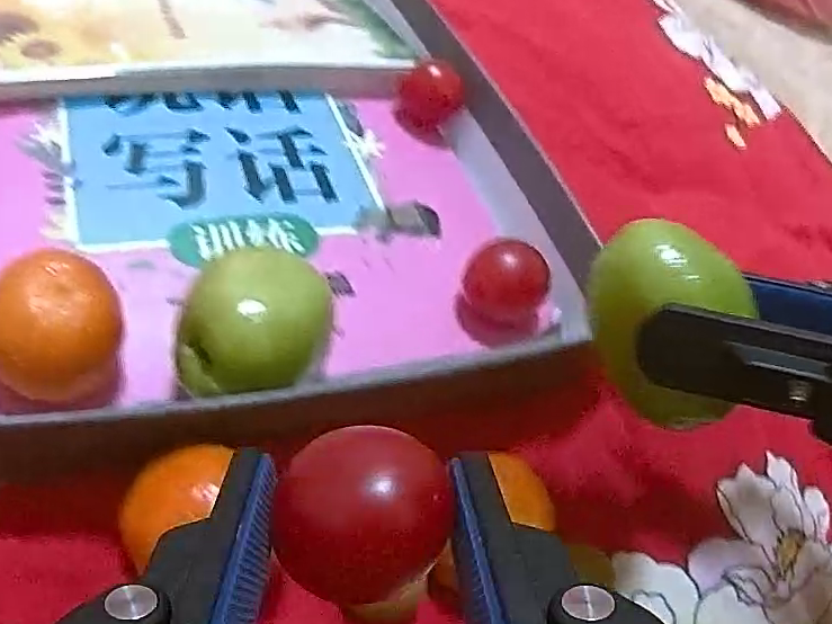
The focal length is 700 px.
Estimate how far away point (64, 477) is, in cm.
16.2
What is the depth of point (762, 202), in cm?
37.1
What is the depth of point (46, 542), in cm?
15.2
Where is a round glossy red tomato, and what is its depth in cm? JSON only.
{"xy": [366, 508], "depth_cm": 10.3}
